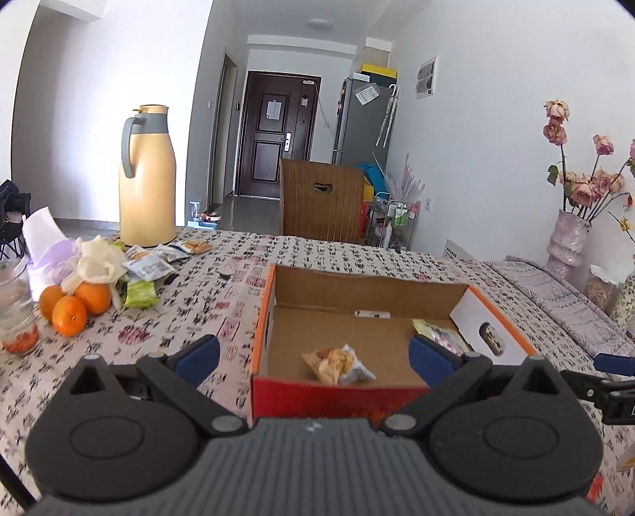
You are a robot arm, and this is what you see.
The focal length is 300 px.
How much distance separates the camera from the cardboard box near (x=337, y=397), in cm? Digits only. 22.7
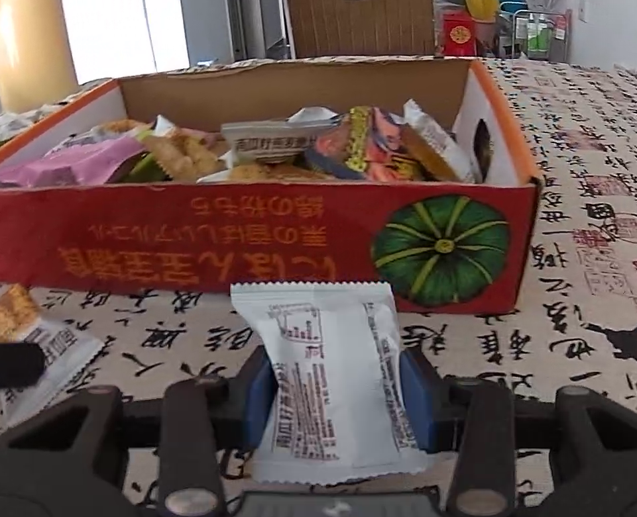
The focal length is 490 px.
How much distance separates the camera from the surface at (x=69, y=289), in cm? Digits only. 26.8
